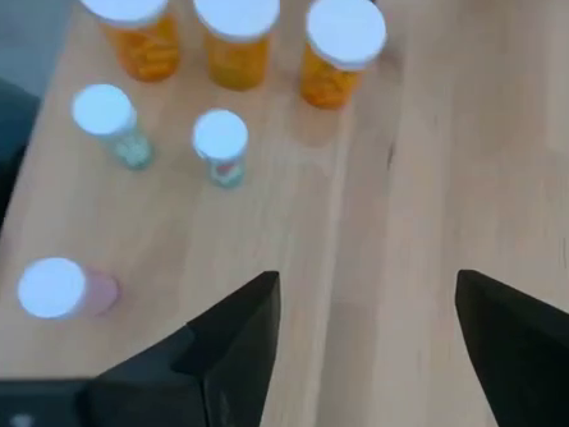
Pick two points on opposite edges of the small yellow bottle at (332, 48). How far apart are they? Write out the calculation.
True size ≈ 4.0 cm
Edge pixels: (306, 46), (377, 54)
Size in pixels = √((377 − 306)² + (54 − 46)²) = 71 px
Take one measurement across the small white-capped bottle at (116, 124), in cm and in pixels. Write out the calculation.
True size ≈ 2.2 cm
Edge pixels: (101, 139), (134, 107)
Size in pixels = √((134 − 101)² + (139 − 107)²) = 46 px
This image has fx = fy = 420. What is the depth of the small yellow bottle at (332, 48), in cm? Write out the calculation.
Depth = focal length × true size / size in pixels = 420 × 4.0 / 71 = 23.7 cm
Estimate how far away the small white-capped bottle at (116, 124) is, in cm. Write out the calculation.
Depth = focal length × true size / size in pixels = 420 × 2.2 / 46 = 20.1 cm
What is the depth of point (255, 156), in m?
0.275
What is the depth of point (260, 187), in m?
0.271
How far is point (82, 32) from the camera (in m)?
0.267
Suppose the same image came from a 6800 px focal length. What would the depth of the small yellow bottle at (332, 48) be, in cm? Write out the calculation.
Depth = focal length × true size / size in pixels = 6800 × 4.0 / 71 = 383.1 cm
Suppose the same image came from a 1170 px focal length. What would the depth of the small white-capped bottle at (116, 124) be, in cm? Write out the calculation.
Depth = focal length × true size / size in pixels = 1170 × 2.2 / 46 = 56.0 cm
